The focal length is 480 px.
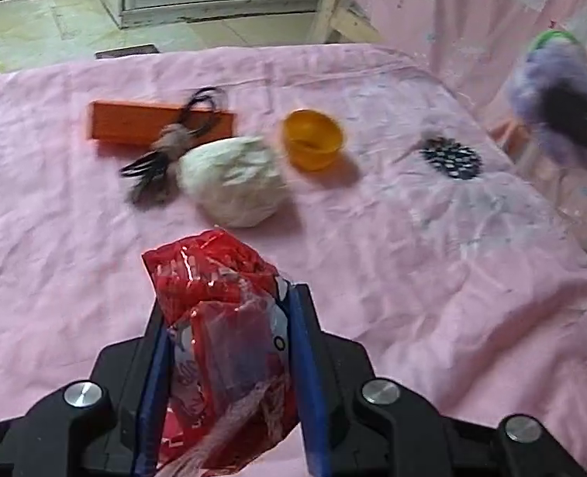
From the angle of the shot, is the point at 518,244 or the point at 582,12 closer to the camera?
the point at 518,244

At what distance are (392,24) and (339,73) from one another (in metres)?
1.32

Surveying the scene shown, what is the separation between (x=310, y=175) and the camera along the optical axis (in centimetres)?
30.4

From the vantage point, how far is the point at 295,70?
37.4cm

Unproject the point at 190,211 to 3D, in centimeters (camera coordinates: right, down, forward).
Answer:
(-5.7, -1.5, 26.2)

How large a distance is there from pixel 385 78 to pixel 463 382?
28.5 cm

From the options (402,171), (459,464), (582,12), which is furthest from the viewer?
(582,12)

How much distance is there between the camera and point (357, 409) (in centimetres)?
8.1

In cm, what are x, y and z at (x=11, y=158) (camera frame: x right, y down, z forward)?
(-17.4, -4.7, 25.6)

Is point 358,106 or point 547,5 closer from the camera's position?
point 358,106

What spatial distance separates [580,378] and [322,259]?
0.17m

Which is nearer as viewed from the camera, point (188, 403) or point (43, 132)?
point (188, 403)

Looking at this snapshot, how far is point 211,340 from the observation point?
0.10 metres

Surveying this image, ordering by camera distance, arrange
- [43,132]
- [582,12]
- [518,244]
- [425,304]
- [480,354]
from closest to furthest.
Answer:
[480,354], [425,304], [43,132], [518,244], [582,12]

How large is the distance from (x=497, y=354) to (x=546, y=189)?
1.18m

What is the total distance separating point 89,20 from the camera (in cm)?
190.5

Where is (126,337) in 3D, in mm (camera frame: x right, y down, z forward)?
(-74, 46, 203)

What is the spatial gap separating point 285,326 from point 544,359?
200 mm

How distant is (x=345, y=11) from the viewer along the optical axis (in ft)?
5.54

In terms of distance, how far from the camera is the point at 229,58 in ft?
1.19

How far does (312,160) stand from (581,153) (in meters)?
0.17

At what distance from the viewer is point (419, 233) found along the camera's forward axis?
0.947 ft

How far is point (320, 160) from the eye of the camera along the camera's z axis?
0.30m
